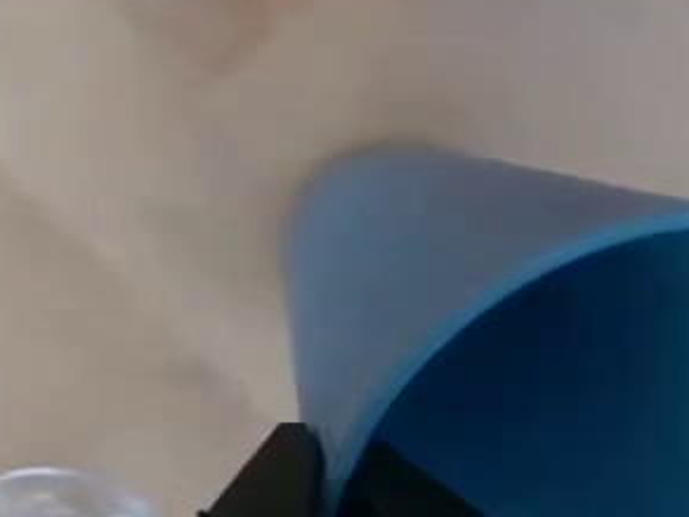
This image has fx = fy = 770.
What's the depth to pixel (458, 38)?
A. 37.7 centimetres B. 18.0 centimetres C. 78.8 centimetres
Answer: B
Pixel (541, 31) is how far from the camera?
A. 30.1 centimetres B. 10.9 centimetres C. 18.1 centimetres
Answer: C
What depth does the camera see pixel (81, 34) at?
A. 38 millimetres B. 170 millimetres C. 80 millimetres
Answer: B
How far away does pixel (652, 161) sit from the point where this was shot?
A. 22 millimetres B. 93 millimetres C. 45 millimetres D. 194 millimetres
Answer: D
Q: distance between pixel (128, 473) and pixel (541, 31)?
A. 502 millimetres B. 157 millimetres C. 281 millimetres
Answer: B
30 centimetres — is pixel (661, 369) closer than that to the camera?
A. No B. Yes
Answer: B
